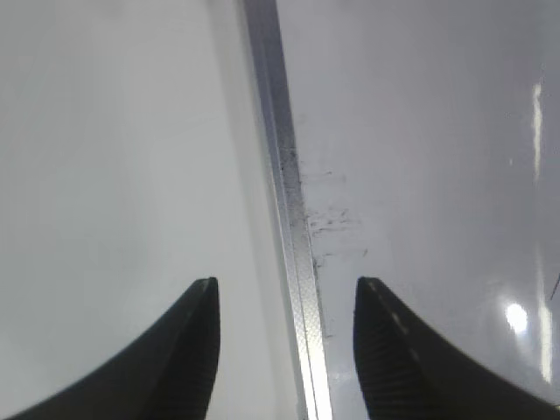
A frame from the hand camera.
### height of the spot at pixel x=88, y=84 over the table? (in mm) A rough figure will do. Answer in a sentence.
Relative to the table, the height of the spot at pixel x=88, y=84 is 0 millimetres.

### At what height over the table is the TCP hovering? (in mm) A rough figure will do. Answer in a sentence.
The fingertips are 134 millimetres off the table.

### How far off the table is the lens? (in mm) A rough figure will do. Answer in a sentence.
The lens's height over the table is 241 millimetres.

